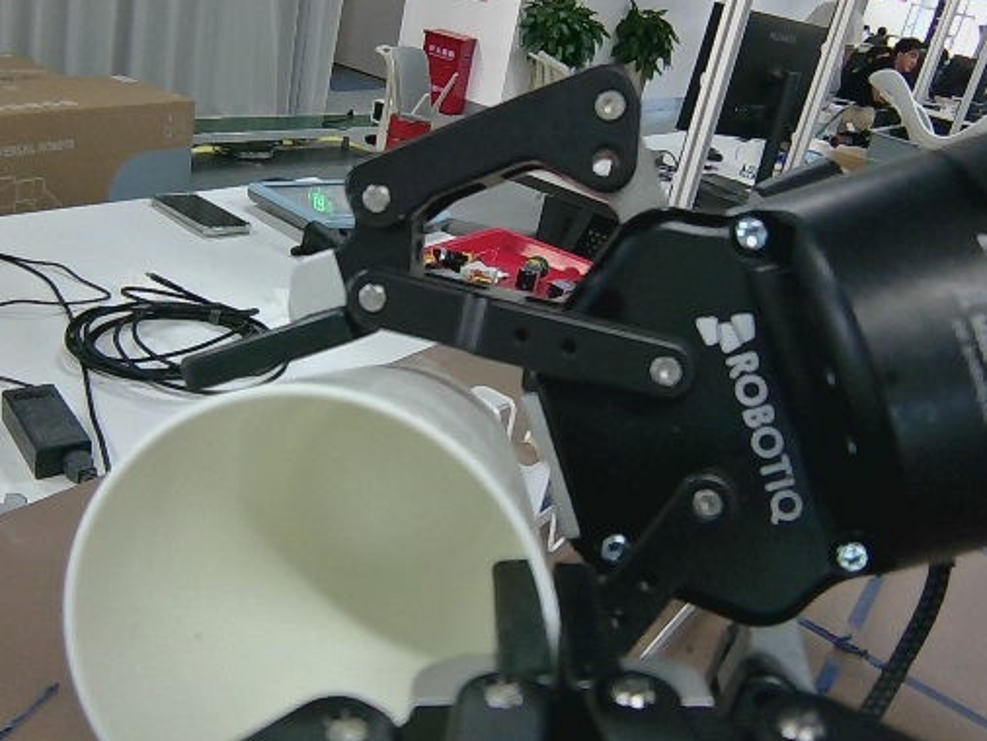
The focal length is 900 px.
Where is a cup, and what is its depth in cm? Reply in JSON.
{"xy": [299, 539], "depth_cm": 20.7}
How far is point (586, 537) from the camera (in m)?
0.177
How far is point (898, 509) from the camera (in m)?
0.150
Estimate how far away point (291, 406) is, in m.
0.201
